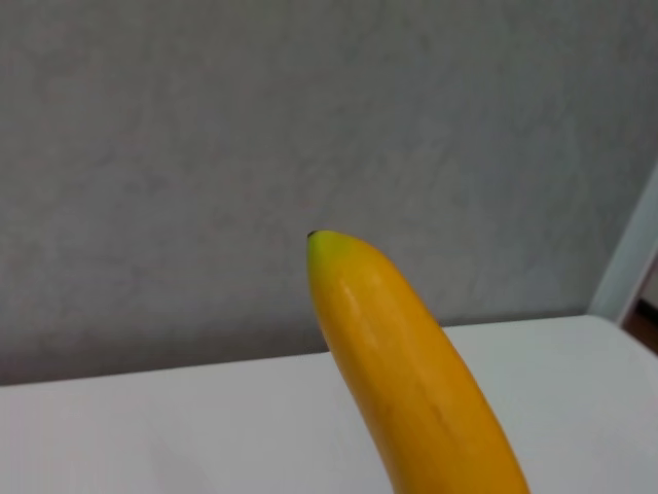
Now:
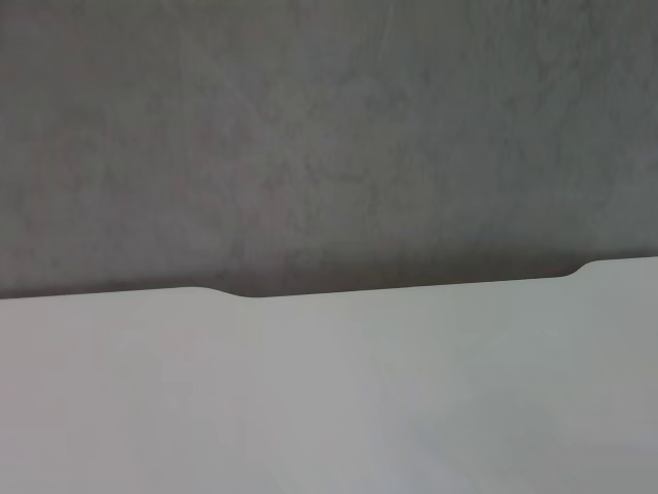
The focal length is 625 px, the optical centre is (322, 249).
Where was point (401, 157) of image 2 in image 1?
[159, 237]
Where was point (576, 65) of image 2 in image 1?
[325, 160]
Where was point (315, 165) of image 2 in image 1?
[62, 243]
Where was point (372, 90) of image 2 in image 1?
[123, 172]
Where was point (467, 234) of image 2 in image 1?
[232, 309]
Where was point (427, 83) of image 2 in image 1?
[181, 169]
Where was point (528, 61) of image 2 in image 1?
[281, 154]
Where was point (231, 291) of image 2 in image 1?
out of view
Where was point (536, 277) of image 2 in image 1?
[303, 348]
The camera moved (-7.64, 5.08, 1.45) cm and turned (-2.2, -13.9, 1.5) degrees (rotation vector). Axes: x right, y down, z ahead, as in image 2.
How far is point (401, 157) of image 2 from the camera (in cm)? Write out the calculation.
Match in image 1: (159, 237)
Lens distortion: small
Without the rotation = (159, 237) rotated by (2.2, 13.9, -1.5) degrees = (314, 216)
Shift in x = 314 − 401 = -87 px
Pixels from centre = 314 − 322 = -8 px
Depth = (focal length × move right − pixels from centre × move ahead) / shift = (625 × (-7.64) − (-8) × 1.45) / (-87) = (-4775 − (-11.6)) / (-87) = -4763.4 / (-87) = 54.8 cm
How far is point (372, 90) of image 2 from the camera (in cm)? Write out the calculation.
Match in image 1: (123, 172)
Lens distortion: small
Without the rotation = (123, 172) rotated by (2.2, 13.9, -1.5) degrees = (278, 155)
Shift in x = 278 − 372 = -94 px
Pixels from centre = 278 − 322 = -44 px
Depth = (focal length × move right − pixels from centre × move ahead) / shift = (625 × (-7.64) − (-44) × 1.45) / (-94) = (-4775 − (-63.8)) / (-94) = -4711.2 / (-94) = 50.1 cm
